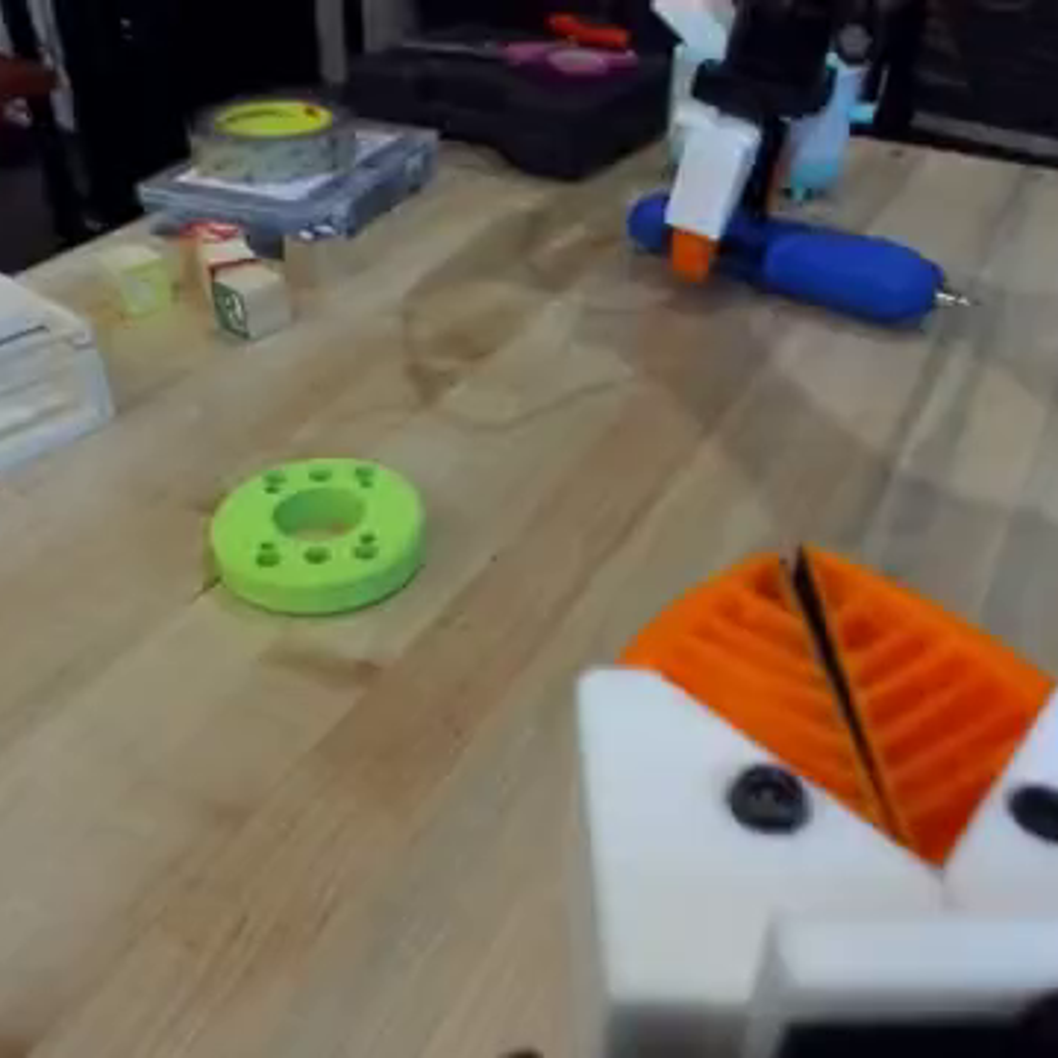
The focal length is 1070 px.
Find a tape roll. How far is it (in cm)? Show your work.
Position in the image: (265, 142)
Edge pixels: (192, 141), (354, 141)
Apparent size = 354 - 192 = 162 px
Physical size: about 10.7 cm
Distance = focal length * physical size / apparent size = 1070 * 10.7 / 162 = 70.7 cm
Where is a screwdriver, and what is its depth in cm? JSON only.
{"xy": [833, 268], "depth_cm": 62.5}
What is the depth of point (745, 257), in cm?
65.9
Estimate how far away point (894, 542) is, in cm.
46.8
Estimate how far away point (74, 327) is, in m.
0.505
